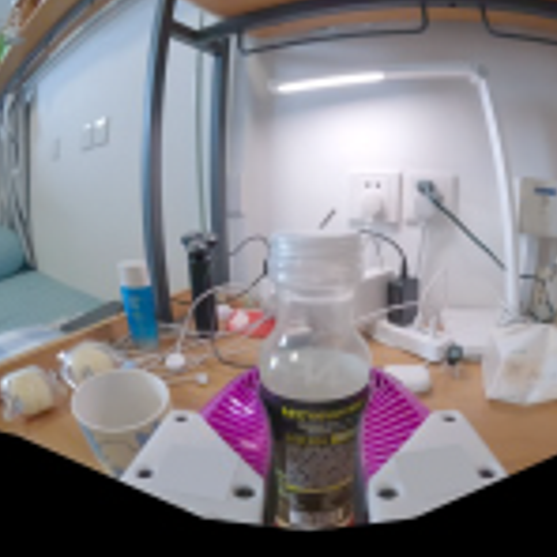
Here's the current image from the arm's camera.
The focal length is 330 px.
Prompt: I'm checking: the surface at [487, 107] further than 22 cm from the camera? Format: JSON
Response: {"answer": true}

Prompt: The white cup at pixel [122, 404] — depth, in cm? Format: JSON
Response: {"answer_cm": 24.9}

Prompt: What distance is the dark label at pixel [314, 430] from the camera at, in cm? Format: JSON
Response: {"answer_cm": 11.0}

Prompt: In terms of distance to the camera, which is greater: the surface at [35, 231] or the surface at [148, 65]? Format: JSON
Response: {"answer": "surface at [35, 231]"}

Prompt: Need to know the nearer one: the surface at [385, 20] or the surface at [35, 178]. Format: JSON
Response: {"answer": "surface at [385, 20]"}

Prompt: Depth reading at the surface at [84, 65], in cm? Format: JSON
Response: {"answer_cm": 81.2}

